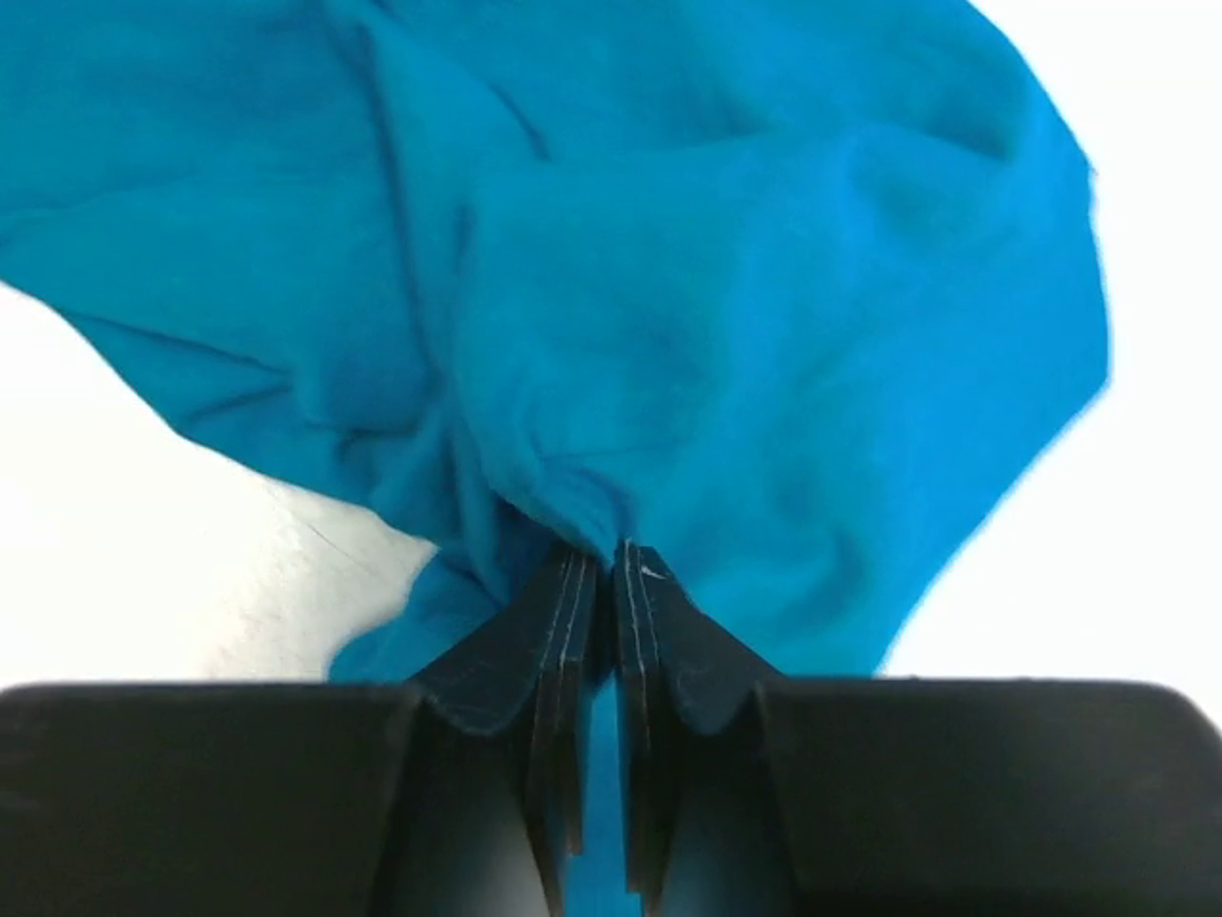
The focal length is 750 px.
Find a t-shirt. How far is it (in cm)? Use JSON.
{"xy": [764, 306], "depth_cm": 14.9}
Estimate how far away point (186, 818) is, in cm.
2.9
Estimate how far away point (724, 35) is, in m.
0.153
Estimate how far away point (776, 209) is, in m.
0.145
